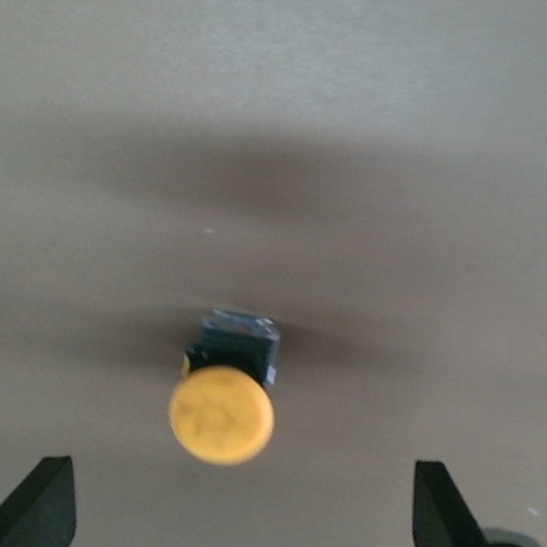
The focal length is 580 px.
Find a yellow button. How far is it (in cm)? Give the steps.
Pixel: (221, 413)
Endpoints: (171, 415), (272, 415)
Span in the image = 272 − 171 = 101 px
True span ≈ 3.8 cm
Depth = focal length × true span / span in the image = 580 × 3.8 / 101 = 21.8 cm
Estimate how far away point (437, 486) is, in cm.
13.2
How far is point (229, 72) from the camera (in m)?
0.258
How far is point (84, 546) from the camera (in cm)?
32.2
